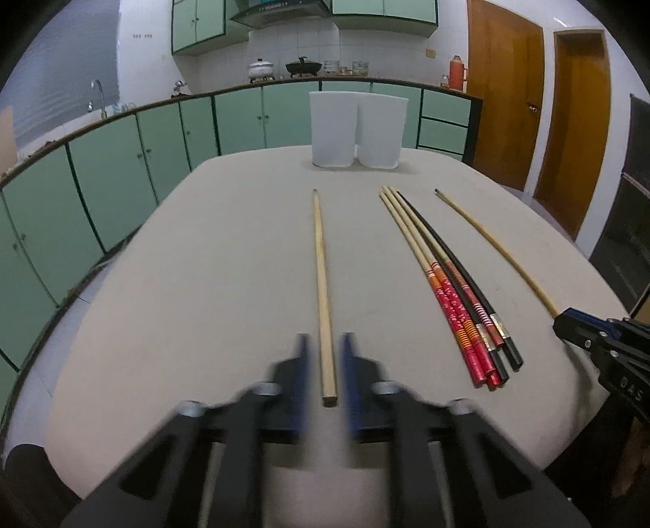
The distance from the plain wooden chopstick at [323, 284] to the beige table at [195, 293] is 8.9 cm.
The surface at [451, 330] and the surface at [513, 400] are 5.9 cm apart.
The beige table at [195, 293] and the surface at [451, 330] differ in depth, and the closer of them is the surface at [451, 330].
